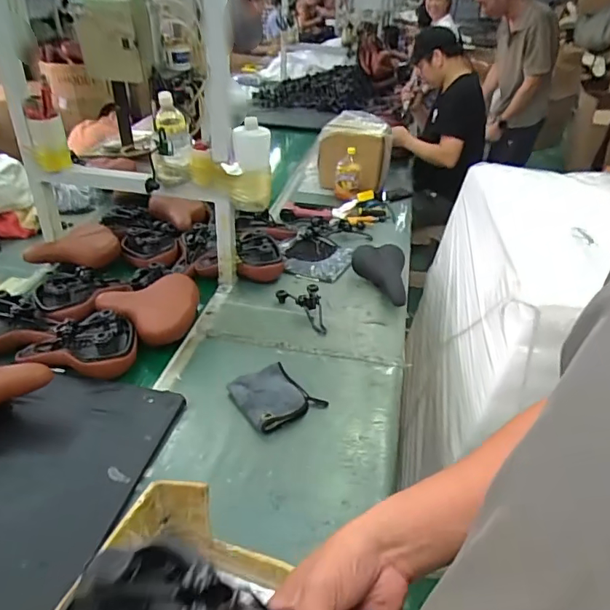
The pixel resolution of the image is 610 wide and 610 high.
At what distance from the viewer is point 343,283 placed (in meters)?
1.467

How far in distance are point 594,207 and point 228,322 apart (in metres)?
1.071

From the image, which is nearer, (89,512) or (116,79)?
(89,512)

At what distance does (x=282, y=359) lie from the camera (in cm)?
119.2

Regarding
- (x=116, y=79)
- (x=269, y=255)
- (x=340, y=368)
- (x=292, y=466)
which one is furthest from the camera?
(x=116, y=79)

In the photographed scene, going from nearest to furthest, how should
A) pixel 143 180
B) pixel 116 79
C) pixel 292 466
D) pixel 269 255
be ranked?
1. pixel 292 466
2. pixel 143 180
3. pixel 269 255
4. pixel 116 79

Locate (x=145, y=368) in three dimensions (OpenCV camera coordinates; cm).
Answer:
(-37.4, 15.0, 115.9)

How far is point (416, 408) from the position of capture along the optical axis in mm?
1580

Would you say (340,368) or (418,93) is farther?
(418,93)

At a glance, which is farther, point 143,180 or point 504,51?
point 504,51

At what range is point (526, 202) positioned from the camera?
4.654 feet

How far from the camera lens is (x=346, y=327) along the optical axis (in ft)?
4.224

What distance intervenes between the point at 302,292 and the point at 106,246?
2.053 feet

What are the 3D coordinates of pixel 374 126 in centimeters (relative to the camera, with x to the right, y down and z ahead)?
(27.9, -71.8, 198.3)

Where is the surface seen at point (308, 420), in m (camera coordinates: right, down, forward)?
(0.007, 0.237, 1.015)

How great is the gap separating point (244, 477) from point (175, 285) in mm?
508

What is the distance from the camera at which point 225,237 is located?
137.9cm

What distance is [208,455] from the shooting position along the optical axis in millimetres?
942

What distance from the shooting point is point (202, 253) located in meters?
1.526

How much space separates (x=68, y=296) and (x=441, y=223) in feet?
5.793

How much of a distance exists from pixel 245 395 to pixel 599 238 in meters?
1.109

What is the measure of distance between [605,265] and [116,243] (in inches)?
56.73

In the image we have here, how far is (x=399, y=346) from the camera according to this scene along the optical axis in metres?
1.216
